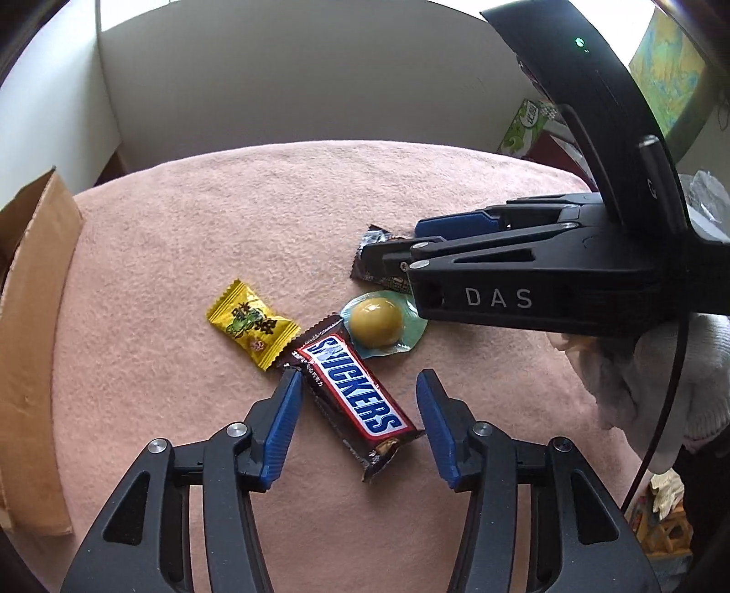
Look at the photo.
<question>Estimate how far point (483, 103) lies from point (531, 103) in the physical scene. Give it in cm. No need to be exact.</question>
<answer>16 centimetres.</answer>
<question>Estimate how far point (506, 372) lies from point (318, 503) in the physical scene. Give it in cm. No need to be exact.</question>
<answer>13 centimetres.</answer>
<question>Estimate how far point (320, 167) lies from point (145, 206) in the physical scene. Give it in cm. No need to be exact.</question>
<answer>15 centimetres.</answer>
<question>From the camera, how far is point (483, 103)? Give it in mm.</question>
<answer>598 millimetres.</answer>
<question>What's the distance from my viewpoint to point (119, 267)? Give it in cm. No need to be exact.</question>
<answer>14 centimetres.</answer>
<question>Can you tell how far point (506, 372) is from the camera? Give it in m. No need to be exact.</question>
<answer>0.15 metres.</answer>
